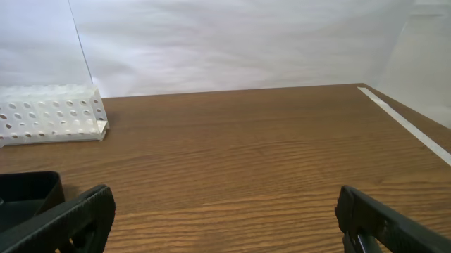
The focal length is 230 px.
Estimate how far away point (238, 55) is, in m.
0.60
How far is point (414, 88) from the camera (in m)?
0.63
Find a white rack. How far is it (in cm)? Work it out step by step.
Pixel: (51, 113)
Endpoints: (53, 85), (54, 141)
Size in pixels = √((54 − 53)² + (141 − 85)²) = 56 px
Actual size ≈ 10.3 cm
Depth = focal length × actual size / size in pixels = 230 × 10.3 / 56 = 42.3 cm
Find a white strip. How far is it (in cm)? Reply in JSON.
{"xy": [437, 150], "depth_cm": 42.4}
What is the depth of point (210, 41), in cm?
56.6
